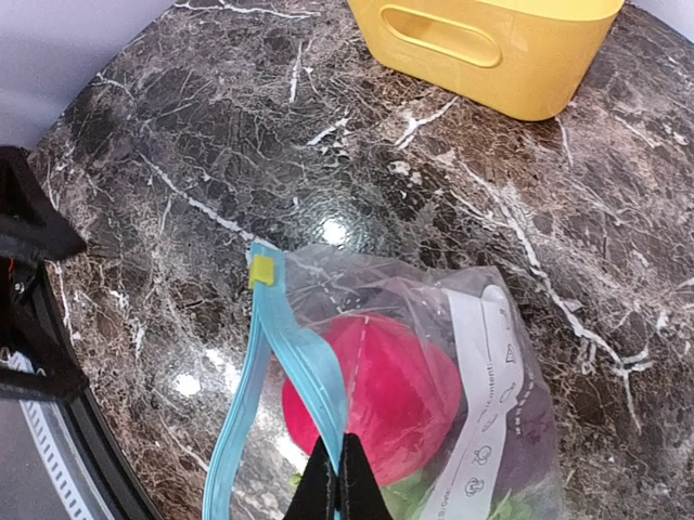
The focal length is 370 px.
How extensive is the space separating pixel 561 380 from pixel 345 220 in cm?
18.4

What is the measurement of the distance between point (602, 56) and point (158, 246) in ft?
1.472

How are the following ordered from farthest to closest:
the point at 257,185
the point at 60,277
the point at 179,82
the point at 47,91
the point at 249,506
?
1. the point at 47,91
2. the point at 179,82
3. the point at 60,277
4. the point at 257,185
5. the point at 249,506

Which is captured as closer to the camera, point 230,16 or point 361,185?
point 361,185

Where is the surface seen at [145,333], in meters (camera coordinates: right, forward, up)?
(-0.161, 0.282, -0.061)

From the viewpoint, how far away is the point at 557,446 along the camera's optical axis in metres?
0.186

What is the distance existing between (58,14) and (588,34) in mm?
643

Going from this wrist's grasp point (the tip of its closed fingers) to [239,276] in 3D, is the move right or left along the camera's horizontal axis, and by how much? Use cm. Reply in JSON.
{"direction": "left", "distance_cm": 7.4}

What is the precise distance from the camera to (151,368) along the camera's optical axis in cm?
27.1

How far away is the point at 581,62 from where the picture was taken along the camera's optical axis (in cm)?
17.4

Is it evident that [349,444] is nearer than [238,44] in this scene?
Yes

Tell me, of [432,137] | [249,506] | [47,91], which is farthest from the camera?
[47,91]

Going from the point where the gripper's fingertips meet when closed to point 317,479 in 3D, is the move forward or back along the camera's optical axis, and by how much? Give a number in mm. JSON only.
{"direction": "back", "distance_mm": 24}

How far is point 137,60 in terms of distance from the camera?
420 millimetres

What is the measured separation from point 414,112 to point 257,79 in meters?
0.164

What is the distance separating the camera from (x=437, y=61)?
0.775ft

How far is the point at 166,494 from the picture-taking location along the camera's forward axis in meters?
0.236

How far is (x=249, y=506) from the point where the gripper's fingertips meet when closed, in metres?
0.187

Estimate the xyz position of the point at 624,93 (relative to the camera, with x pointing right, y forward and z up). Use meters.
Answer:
(0.254, 0.237, 0.148)

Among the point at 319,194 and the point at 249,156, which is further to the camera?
the point at 249,156

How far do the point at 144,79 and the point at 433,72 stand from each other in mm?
360

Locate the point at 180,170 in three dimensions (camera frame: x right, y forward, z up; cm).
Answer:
(-14.8, 32.4, 8.5)

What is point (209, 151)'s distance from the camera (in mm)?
320

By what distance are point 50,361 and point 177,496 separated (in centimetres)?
20.4

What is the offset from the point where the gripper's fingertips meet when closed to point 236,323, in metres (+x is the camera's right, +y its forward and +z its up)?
(-0.074, 0.170, 0.006)

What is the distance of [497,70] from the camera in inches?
8.12

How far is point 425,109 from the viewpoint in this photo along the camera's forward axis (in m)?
0.277
